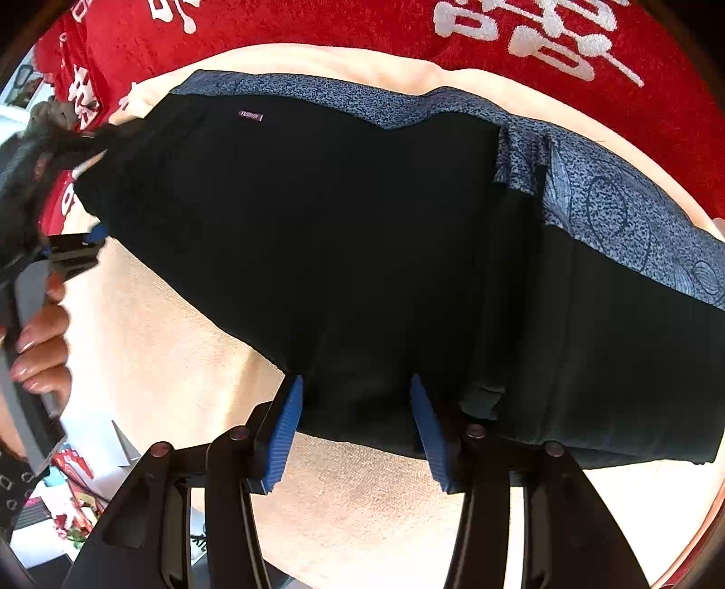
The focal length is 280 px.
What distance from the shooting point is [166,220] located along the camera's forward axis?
16.3 cm

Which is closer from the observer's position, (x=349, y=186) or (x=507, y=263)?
(x=507, y=263)

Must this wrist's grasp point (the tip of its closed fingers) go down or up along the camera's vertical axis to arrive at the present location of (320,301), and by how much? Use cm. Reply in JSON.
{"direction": "up", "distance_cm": 4.0}

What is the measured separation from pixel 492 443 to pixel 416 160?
13.1 cm

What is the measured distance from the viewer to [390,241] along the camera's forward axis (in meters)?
0.126

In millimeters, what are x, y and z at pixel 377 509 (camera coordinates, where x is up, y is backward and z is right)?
(-117, -132, 12)

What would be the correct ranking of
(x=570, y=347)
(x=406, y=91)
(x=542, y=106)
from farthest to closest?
1. (x=406, y=91)
2. (x=542, y=106)
3. (x=570, y=347)

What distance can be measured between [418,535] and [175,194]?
0.287 metres

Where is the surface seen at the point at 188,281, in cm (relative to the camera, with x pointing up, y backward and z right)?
(1.9, -16.0, -11.2)

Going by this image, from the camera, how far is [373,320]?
0.406 feet

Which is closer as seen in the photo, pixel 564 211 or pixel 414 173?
pixel 564 211

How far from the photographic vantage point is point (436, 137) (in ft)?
0.406

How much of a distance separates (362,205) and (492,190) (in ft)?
0.213

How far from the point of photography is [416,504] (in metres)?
0.130

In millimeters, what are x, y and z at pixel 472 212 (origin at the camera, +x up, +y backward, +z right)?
(45, -115, 53)

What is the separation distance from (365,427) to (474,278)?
3.27 inches

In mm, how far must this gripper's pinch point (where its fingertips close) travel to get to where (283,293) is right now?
60

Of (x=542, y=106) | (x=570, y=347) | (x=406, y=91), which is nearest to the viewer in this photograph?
(x=570, y=347)

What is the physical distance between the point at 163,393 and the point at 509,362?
0.781 feet

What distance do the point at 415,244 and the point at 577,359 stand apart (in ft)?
0.288

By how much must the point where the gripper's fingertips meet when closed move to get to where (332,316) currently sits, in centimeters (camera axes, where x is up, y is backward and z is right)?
(3.3, -0.1, -1.3)

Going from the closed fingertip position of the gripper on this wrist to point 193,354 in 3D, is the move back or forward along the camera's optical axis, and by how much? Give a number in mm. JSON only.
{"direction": "forward", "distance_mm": 46}

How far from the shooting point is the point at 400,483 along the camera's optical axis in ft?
0.437

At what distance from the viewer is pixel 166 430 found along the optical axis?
0.592ft

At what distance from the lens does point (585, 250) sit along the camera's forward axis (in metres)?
0.086

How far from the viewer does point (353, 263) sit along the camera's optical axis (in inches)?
5.15

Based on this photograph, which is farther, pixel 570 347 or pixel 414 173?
pixel 414 173
